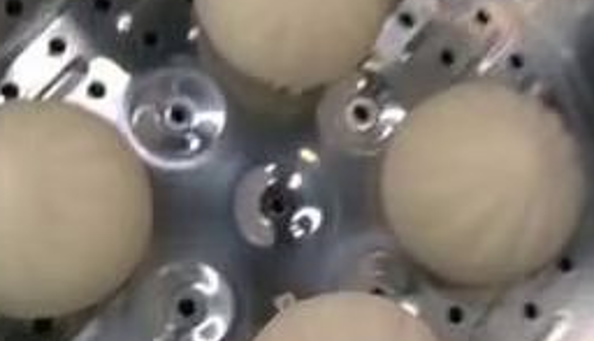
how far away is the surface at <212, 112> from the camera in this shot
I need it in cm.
About 29.8 cm
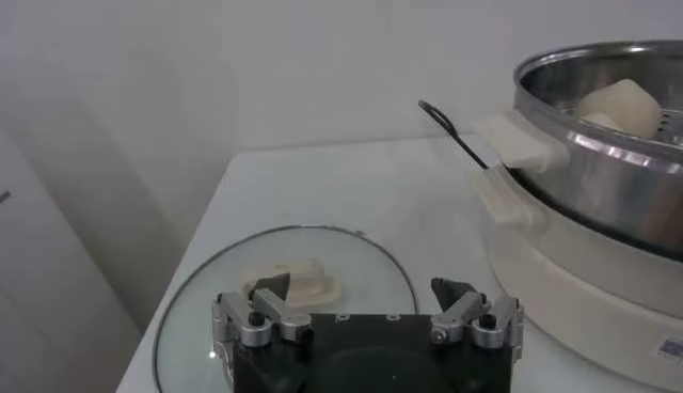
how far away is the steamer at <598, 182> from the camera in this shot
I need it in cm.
About 25.1 cm
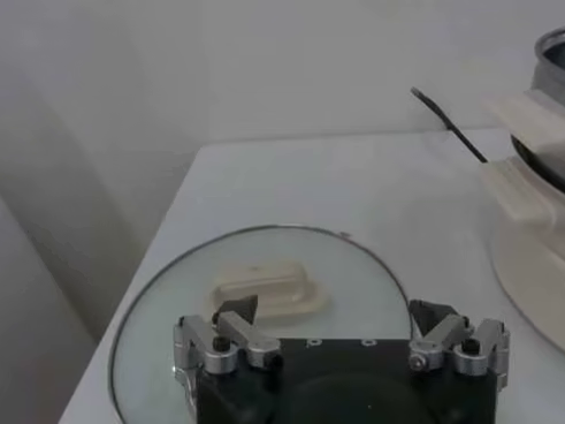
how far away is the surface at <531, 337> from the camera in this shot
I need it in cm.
About 32.5 cm
